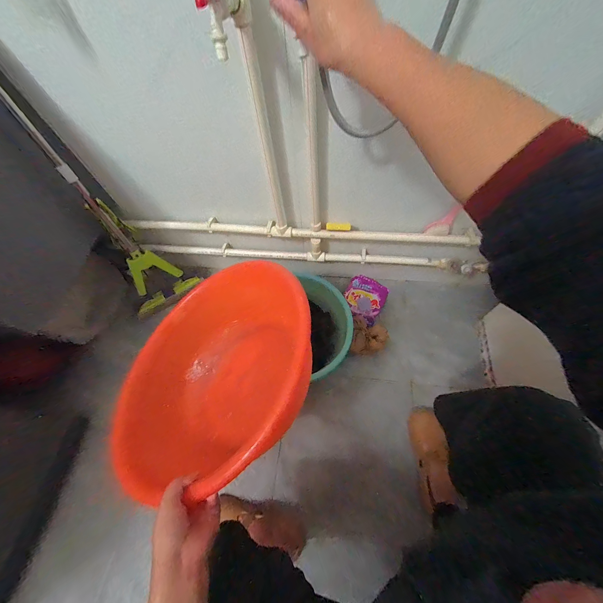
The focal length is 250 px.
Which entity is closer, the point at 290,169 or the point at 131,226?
the point at 290,169

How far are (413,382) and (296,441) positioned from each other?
399 millimetres

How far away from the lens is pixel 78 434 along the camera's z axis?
743mm

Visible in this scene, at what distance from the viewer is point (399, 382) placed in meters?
0.791

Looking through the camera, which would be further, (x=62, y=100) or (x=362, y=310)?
(x=362, y=310)

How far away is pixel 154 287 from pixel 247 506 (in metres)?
0.729

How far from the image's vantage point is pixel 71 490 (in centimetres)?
69.1

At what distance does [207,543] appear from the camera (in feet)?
1.008

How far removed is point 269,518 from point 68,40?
1.049 meters

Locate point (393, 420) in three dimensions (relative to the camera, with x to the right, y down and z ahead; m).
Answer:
(0.265, 0.342, 0.734)

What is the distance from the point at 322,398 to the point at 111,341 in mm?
742

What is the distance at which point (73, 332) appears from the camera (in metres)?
0.786

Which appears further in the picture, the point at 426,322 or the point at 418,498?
the point at 426,322

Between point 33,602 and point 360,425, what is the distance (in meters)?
0.841

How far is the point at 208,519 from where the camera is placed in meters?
0.327

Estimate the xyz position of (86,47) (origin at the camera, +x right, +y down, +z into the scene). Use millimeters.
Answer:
(-388, -460, 460)

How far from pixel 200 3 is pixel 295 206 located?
44.2 centimetres

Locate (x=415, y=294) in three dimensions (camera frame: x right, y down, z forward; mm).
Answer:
(403, -26, 903)

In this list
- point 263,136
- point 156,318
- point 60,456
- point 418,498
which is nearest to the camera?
point 263,136

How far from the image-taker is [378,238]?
739 millimetres

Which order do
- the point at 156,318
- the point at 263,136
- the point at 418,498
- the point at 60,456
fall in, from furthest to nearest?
the point at 156,318 → the point at 60,456 → the point at 418,498 → the point at 263,136

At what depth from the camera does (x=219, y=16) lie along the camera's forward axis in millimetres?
313

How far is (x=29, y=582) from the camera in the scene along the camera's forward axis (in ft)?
1.887
